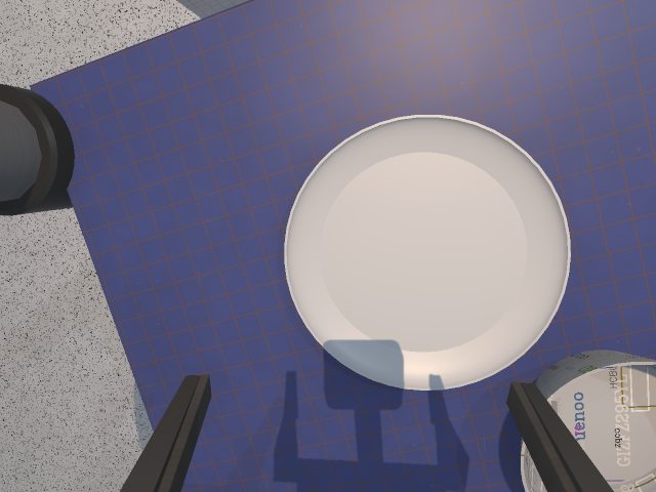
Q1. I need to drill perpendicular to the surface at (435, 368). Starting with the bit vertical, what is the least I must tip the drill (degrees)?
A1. 24°

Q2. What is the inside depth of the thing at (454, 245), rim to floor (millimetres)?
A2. 12 mm

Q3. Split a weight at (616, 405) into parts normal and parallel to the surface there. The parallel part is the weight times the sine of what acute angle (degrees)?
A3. 0°

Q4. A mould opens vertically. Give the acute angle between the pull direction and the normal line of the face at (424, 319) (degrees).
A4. 0°

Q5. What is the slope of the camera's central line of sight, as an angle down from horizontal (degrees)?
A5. 77°

